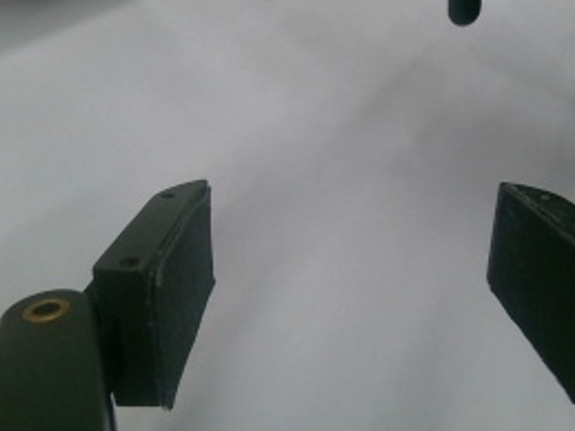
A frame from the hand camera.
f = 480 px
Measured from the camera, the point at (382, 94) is 25 centimetres away.
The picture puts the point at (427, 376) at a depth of 18 centimetres.
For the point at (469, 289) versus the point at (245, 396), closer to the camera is the point at (245, 396).
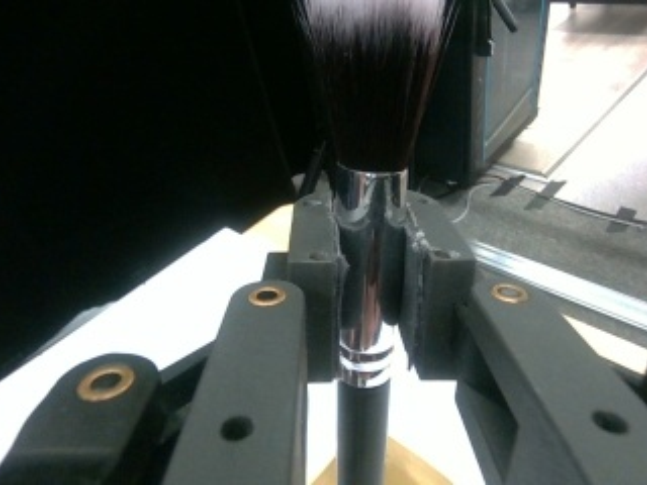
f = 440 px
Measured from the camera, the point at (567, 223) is 144 centimetres away.
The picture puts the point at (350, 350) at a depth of 10 centimetres.
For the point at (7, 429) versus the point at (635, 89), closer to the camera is the point at (7, 429).
